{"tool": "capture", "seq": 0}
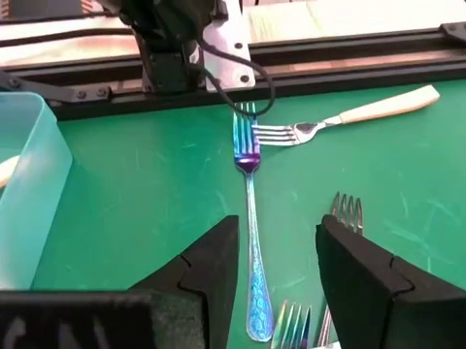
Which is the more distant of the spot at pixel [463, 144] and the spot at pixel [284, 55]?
the spot at pixel [284, 55]
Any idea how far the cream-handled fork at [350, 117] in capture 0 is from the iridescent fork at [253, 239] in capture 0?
0.164m
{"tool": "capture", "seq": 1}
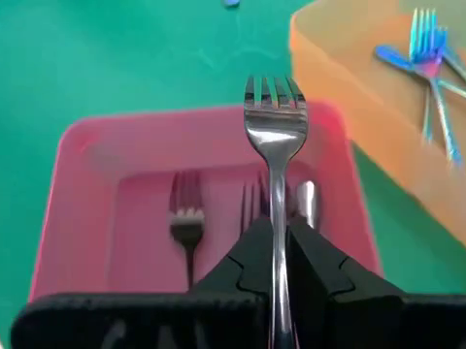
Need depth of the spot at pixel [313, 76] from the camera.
0.286m
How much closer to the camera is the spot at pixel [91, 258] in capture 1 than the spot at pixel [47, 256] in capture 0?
0.041m
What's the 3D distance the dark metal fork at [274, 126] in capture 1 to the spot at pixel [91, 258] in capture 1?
0.173m
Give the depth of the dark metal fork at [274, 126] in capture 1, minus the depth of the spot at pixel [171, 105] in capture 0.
-0.226m
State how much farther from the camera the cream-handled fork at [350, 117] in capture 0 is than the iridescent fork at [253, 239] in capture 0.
0.058m
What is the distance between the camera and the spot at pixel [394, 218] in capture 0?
0.268m
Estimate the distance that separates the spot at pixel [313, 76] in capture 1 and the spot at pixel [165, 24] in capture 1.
0.175m
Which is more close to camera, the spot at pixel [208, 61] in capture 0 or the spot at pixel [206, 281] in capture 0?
the spot at pixel [206, 281] in capture 0
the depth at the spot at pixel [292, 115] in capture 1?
0.114m
